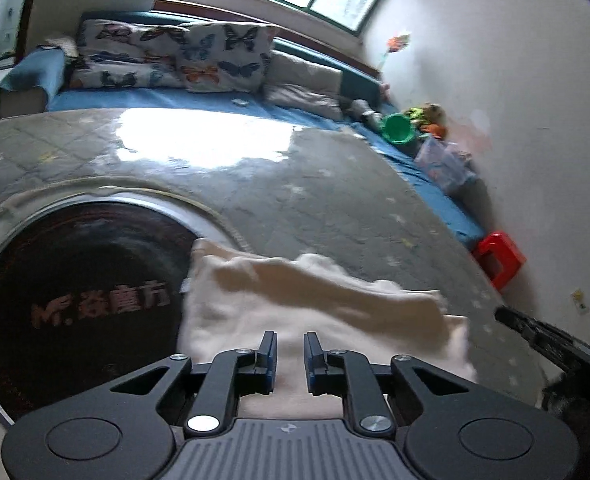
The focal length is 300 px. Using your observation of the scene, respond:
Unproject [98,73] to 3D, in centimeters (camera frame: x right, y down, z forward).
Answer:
(-90.0, -80.8, 99.9)

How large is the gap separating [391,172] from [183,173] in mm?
468

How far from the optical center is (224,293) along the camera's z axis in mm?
219

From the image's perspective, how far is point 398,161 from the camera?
1.782m

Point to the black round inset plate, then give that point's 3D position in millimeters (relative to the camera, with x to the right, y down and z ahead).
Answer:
(78, 297), at (-159, 38, 173)

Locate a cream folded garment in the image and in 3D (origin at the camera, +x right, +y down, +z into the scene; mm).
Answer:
[312,305], at (14, 52, 234)

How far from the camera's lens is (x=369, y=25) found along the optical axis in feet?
7.777

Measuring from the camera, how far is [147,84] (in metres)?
1.186

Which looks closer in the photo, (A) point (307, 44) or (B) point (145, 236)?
(B) point (145, 236)

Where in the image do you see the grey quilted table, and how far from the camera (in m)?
(328,194), 0.426 m

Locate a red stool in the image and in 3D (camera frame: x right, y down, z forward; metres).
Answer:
[499, 257], at (1.229, 0.075, 1.473)

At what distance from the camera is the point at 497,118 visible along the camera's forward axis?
1618 mm

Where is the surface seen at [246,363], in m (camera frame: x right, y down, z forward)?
(-0.017, 0.043, 0.097)

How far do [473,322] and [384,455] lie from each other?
0.411 metres

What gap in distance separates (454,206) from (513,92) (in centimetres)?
101.5

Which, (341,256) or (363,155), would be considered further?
(363,155)

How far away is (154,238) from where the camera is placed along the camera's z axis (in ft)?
0.802

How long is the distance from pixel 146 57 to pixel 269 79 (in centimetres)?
76.8

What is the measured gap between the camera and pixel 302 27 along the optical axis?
2.141 metres

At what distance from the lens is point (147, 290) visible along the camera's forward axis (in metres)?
0.205

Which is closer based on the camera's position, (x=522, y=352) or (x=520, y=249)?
(x=522, y=352)
